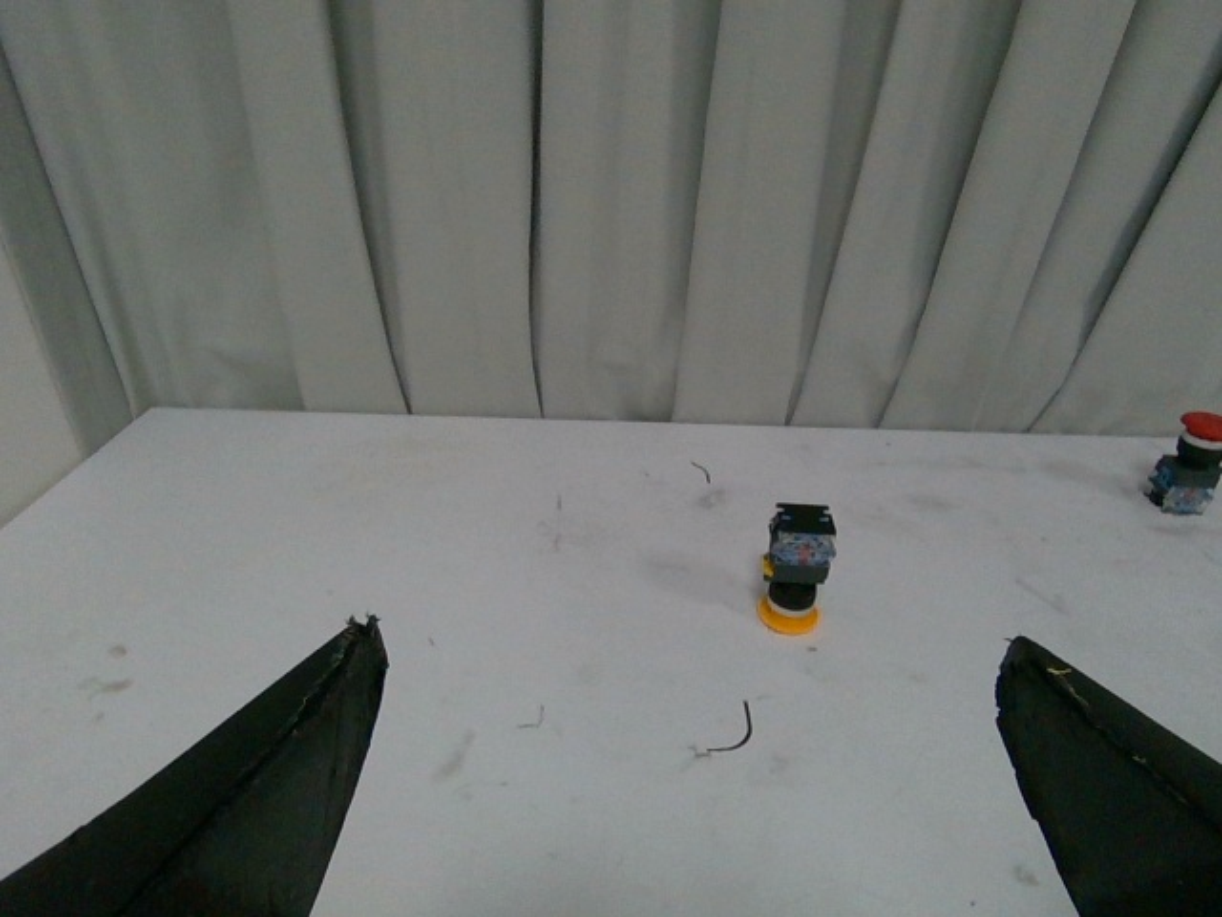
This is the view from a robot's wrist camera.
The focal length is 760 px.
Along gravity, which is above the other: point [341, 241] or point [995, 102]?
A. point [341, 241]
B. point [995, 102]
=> B
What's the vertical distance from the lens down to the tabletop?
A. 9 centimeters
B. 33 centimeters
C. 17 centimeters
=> B
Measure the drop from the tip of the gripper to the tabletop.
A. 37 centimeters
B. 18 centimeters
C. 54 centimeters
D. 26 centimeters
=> D
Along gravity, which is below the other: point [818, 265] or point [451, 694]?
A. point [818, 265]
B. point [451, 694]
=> B
